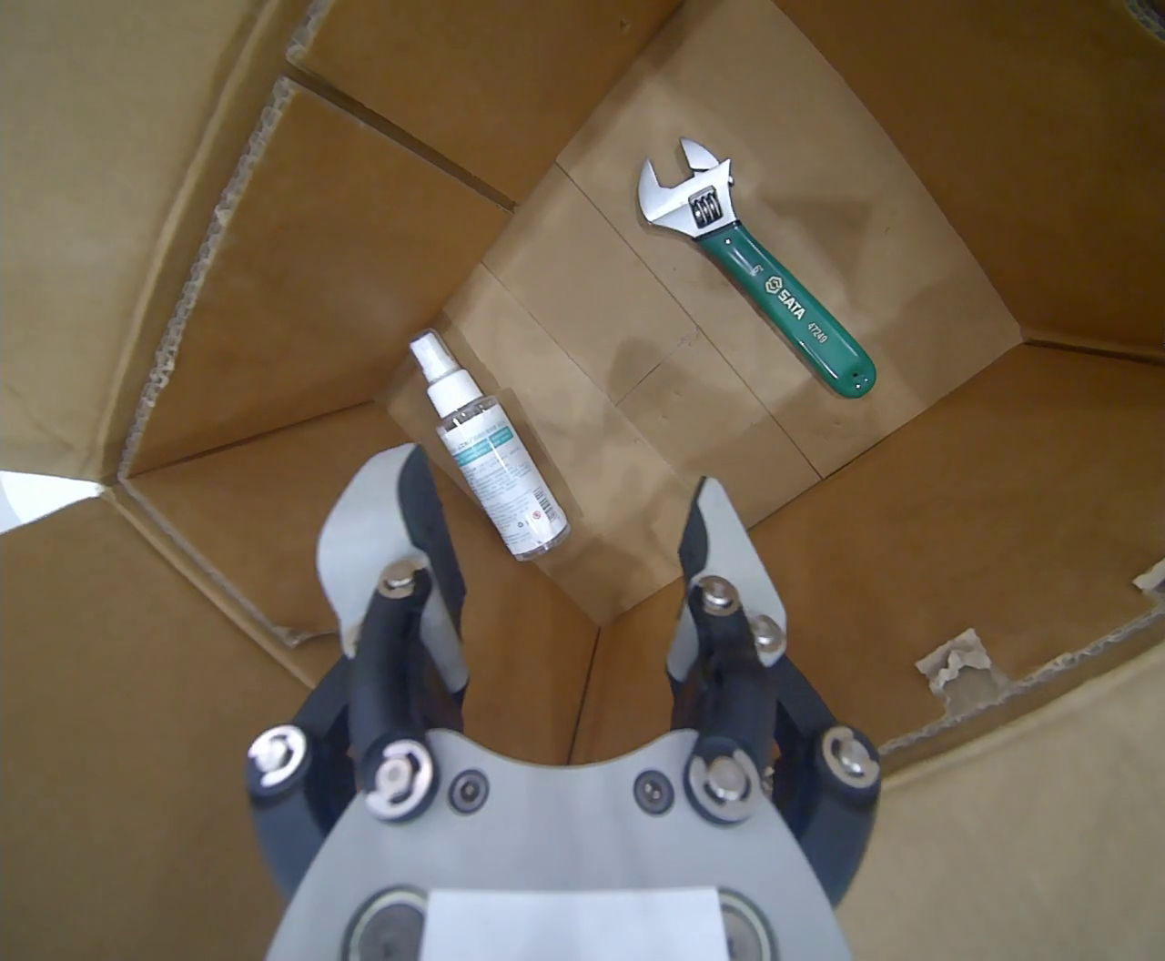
What is the longest measurement of the spray bottle in inches? Roughly is fine.
Answer:
6 in.
How far into the scene is the cardboard box, counting from the camera in inches? Roughly is fine.
Answer:
4 in.
So how far away from us is the spray bottle in this picture in inches? Roughly is fine.
Answer:
10 in.
